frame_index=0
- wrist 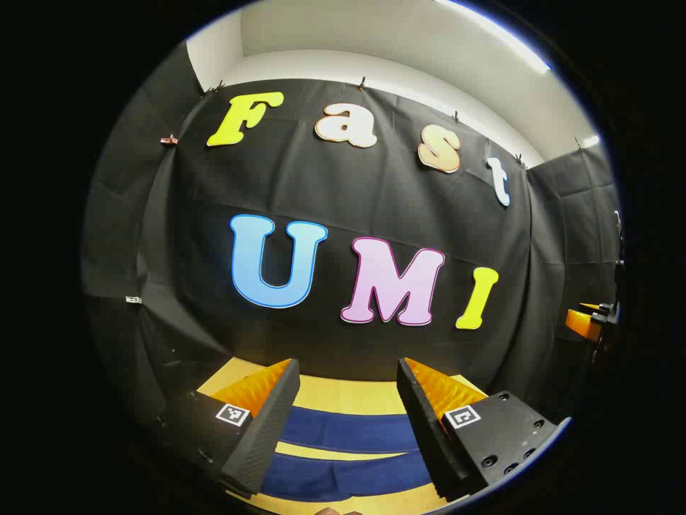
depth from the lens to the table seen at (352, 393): 70.3 centimeters
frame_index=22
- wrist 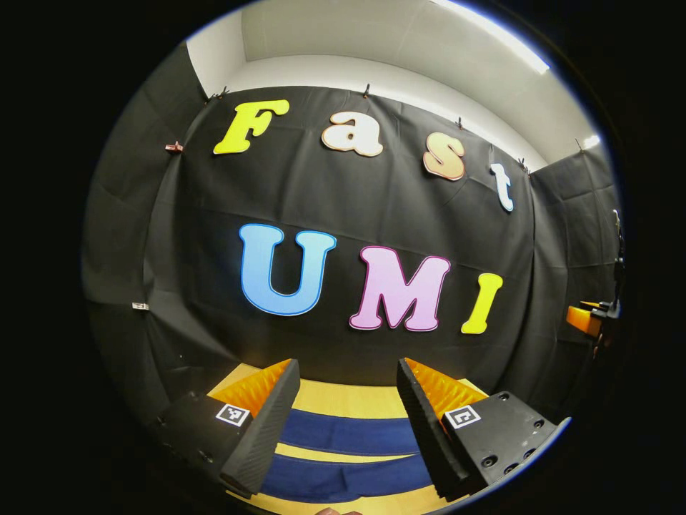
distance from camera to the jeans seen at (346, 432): 47.8 centimeters
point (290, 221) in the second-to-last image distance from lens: 72.7 centimeters
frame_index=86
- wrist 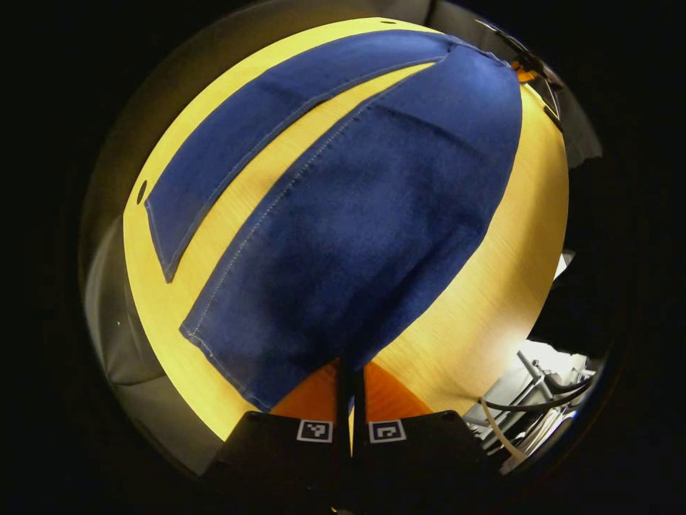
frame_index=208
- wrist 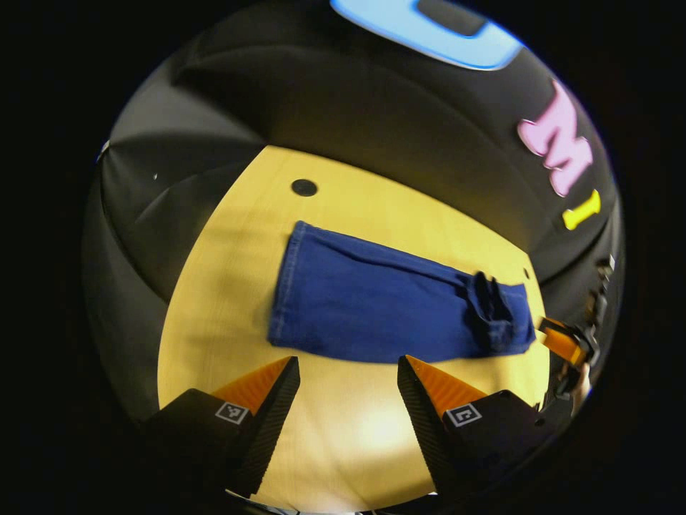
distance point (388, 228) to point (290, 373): 35.5 centimeters
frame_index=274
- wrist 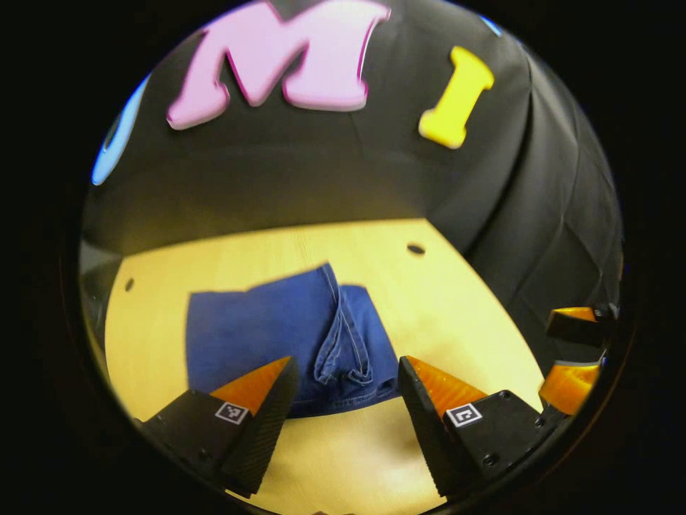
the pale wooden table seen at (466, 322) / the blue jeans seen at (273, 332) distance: 36.7 centimeters
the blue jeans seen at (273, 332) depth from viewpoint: 34.7 centimeters
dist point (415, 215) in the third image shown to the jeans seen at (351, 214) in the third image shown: 4.5 centimeters
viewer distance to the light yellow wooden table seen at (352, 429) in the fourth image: 20.2 centimeters
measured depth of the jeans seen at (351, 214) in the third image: 16.1 centimeters
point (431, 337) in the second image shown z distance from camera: 75.7 centimeters
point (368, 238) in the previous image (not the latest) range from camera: 39.2 centimeters
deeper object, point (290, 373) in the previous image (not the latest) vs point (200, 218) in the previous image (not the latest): Point (200, 218) in the previous image (not the latest)
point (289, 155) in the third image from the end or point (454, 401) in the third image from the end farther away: Point (289, 155) in the third image from the end
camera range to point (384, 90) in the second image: 84.1 centimeters
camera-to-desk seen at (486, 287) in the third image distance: 14.0 centimeters
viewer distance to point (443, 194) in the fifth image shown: 51.4 centimeters
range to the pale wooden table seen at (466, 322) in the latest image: 39.6 centimeters
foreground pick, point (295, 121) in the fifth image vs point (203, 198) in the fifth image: Point (295, 121) in the fifth image
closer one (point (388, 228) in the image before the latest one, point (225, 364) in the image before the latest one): Point (225, 364) in the image before the latest one
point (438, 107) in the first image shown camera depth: 83.8 centimeters
